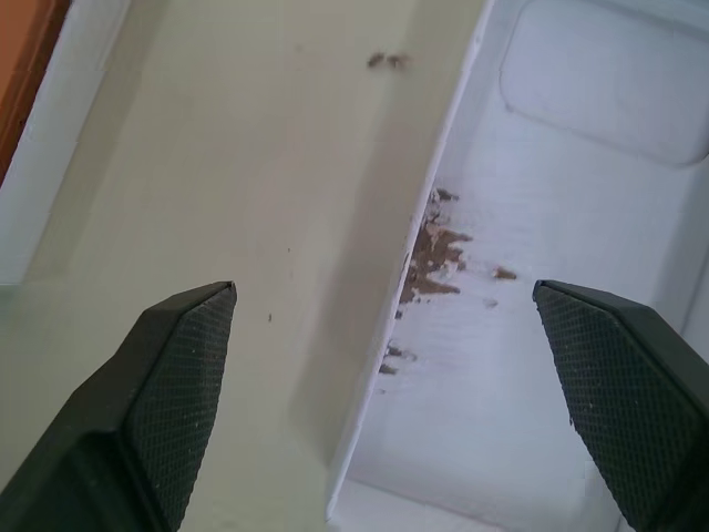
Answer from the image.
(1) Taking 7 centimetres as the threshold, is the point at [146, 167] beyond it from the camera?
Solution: yes
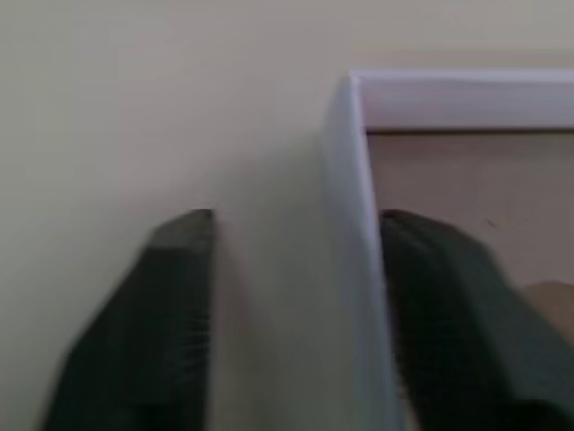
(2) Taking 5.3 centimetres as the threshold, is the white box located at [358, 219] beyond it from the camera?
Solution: yes
